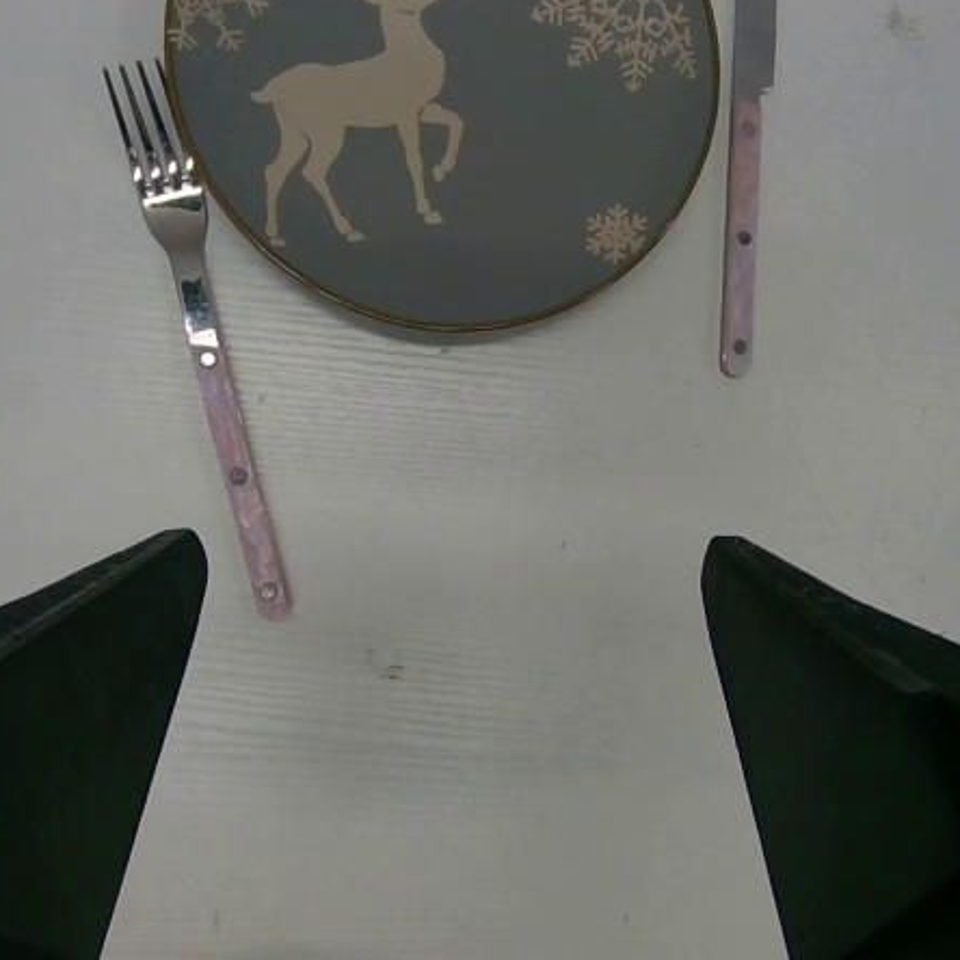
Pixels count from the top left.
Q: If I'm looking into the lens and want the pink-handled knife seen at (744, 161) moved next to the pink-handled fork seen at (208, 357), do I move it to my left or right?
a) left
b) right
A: b
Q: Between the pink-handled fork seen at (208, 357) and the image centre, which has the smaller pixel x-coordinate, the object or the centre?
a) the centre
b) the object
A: b
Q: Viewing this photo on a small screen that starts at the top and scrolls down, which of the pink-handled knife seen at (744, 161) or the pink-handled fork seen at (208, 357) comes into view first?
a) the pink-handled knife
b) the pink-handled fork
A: a
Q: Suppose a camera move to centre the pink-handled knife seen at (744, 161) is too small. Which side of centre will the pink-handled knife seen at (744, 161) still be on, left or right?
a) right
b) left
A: a
